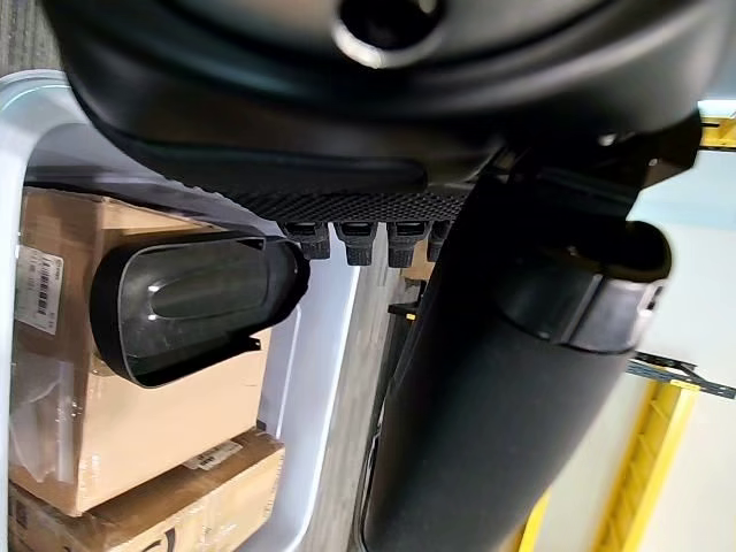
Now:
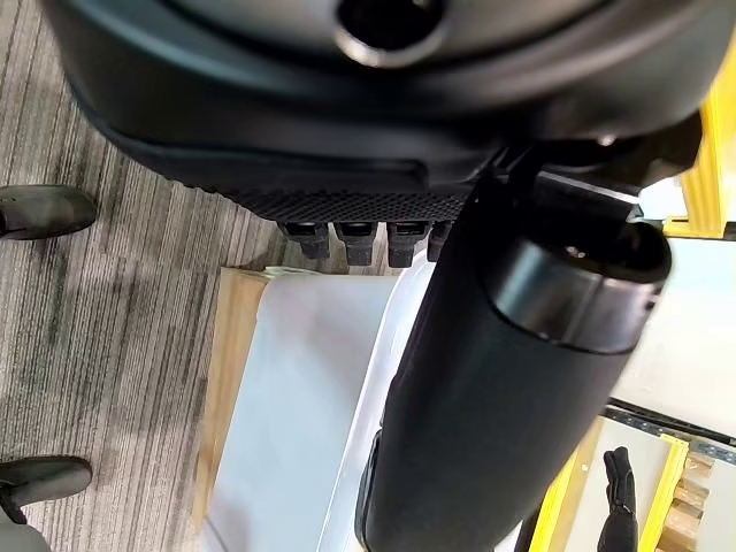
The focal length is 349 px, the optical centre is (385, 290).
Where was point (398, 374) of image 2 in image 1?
on the gripper
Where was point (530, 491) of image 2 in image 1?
on the gripper
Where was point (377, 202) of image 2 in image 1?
on the gripper
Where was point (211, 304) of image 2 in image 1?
out of view
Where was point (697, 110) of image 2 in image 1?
on the gripper
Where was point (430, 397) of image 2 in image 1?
on the gripper
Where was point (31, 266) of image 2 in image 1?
out of view
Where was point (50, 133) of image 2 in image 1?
out of view
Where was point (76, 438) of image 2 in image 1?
out of view
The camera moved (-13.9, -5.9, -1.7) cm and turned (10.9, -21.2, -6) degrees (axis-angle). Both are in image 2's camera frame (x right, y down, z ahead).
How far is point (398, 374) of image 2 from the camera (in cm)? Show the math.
Same point in image 1: it moves with the camera, so can't triangulate
Depth by eye ≈ 7.0 cm
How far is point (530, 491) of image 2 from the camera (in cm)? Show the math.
Same point in image 1: it moves with the camera, so can't triangulate
Depth by eye ≈ 6.3 cm
